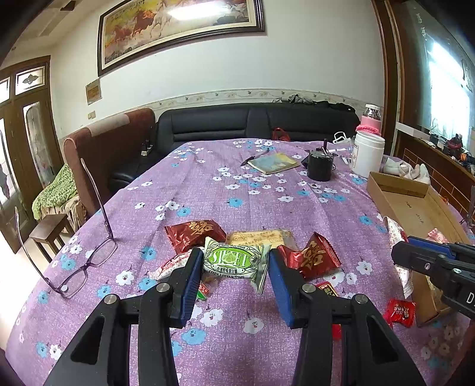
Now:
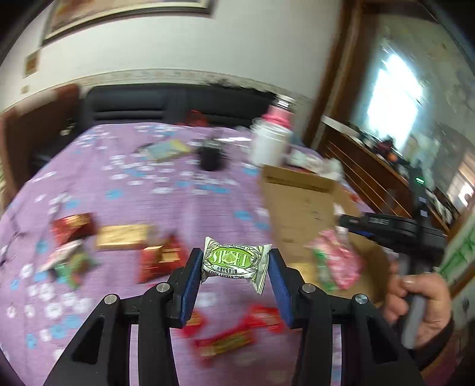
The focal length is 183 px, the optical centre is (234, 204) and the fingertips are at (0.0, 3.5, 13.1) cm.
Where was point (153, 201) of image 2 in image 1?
[279, 209]
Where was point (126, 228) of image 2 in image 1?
[262, 234]
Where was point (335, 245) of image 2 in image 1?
[441, 244]
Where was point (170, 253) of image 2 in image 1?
[316, 255]
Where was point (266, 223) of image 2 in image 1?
[384, 226]
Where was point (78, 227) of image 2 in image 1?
[201, 234]
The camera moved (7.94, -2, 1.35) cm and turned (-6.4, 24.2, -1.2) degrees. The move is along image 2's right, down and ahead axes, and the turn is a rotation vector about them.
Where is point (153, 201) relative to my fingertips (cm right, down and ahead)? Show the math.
In image 1: (279, 209)
Lens distortion: too large to triangulate
Depth ≈ 27.5 cm
Right of the camera ≈ -13.1 cm
Down from the camera ≈ -0.5 cm
Offset = (right, down, depth) − fingertips = (-13.1, -0.5, 27.5) − (0.0, 3.5, 13.1) = (-13.1, -4.0, 14.4) cm
Is that point where the fingertips would close? no
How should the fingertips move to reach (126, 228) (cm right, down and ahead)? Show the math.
In image 1: (262, 234)
Lens distortion: too large to triangulate
Depth ≈ 21.2 cm
Right of the camera ≈ -14.5 cm
Down from the camera ≈ 3.2 cm
Offset = (right, down, depth) − fingertips = (-14.5, 3.2, 21.2) − (0.0, 3.5, 13.1) = (-14.5, -0.3, 8.1) cm
Is that point where the fingertips would close? no
